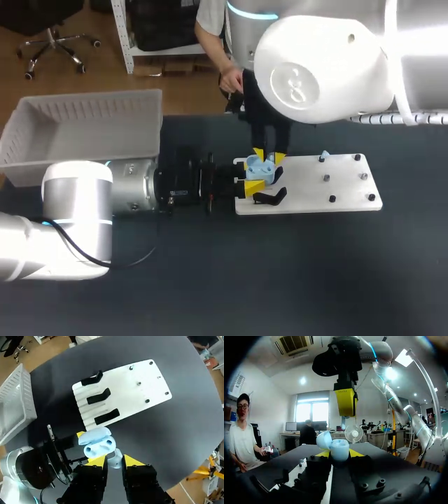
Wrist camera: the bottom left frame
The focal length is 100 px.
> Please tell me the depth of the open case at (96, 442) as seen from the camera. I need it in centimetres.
14.7 centimetres
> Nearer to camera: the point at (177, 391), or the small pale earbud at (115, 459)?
The small pale earbud at (115, 459)
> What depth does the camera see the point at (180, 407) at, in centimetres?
30.4 centimetres
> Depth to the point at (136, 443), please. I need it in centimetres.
29.8 centimetres
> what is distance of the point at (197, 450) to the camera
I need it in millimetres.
297 millimetres
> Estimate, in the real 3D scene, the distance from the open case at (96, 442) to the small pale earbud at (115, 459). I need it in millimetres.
39 millimetres
